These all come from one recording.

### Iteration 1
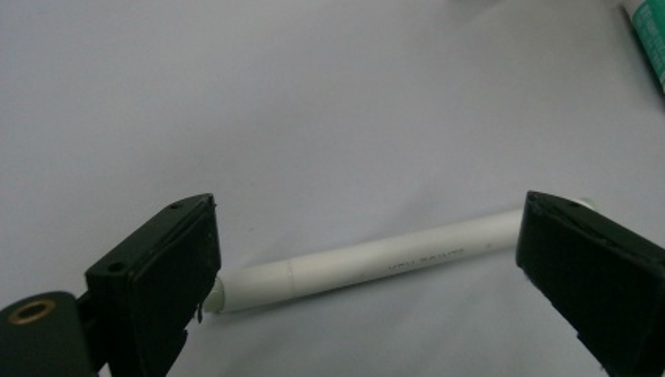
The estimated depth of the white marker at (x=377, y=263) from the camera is 4.6 inches.
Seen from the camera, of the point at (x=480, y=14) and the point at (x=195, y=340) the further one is the point at (x=480, y=14).
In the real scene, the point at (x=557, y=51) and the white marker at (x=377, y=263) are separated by 6.7 inches, point to point.

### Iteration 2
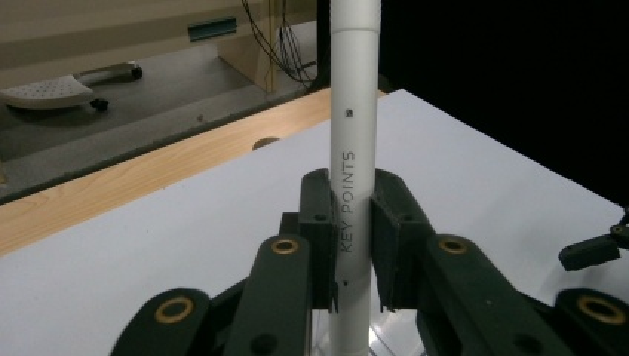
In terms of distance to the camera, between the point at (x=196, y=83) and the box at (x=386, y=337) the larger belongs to the point at (x=196, y=83).
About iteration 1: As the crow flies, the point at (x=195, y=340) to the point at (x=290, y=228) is 1.9 inches.
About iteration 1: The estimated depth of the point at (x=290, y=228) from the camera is 5.1 inches.
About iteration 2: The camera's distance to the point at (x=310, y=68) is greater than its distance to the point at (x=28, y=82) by 30.9 inches.
